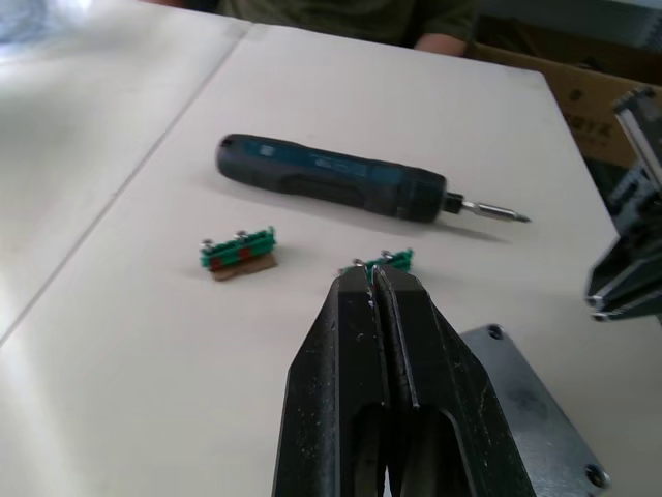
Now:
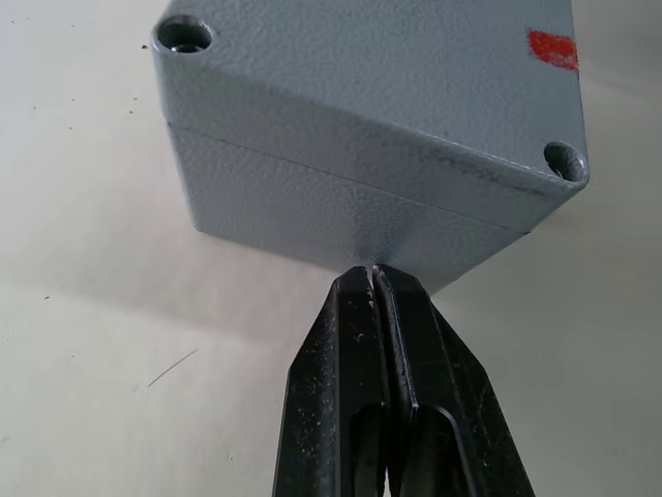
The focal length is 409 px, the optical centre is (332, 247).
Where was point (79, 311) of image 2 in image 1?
out of view
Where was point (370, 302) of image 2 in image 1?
on the gripper
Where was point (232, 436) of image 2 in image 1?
out of view
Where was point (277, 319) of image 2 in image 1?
out of view
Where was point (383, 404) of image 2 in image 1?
on the gripper
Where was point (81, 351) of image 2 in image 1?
out of view
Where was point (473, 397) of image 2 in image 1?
on the gripper
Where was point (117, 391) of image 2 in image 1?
out of view
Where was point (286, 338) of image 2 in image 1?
out of view
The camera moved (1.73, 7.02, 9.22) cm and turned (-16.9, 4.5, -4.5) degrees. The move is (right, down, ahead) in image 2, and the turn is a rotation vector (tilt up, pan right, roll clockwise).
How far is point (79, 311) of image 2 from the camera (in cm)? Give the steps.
In image 1: out of view, so can't triangulate
Estimated depth ≈ 9.7 cm
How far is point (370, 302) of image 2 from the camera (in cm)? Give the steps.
In image 1: it moves with the camera, so can't triangulate
Estimated depth ≈ 8.1 cm
